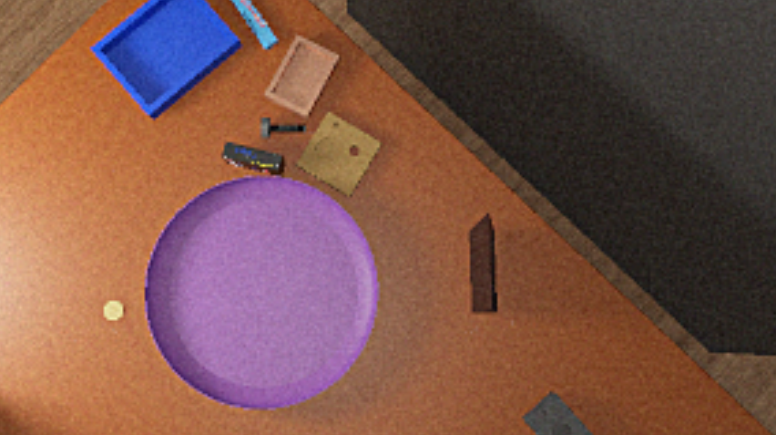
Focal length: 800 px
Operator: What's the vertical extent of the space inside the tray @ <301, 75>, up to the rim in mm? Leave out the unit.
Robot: 9
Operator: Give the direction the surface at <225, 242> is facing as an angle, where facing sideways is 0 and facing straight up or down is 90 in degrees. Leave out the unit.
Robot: 90
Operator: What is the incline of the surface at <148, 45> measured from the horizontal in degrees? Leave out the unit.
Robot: 1
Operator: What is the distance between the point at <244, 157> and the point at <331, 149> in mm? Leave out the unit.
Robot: 102
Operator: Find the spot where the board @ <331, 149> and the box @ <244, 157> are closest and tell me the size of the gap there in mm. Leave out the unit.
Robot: 13
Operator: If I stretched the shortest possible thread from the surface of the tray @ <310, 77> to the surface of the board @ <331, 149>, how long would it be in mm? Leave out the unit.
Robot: 17
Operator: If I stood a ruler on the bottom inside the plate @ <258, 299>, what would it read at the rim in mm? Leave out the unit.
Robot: 22
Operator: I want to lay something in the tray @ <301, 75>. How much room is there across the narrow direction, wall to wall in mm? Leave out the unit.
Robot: 43
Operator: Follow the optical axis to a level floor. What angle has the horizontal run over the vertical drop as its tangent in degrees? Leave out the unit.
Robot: 8
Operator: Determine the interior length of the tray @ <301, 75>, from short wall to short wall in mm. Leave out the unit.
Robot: 68
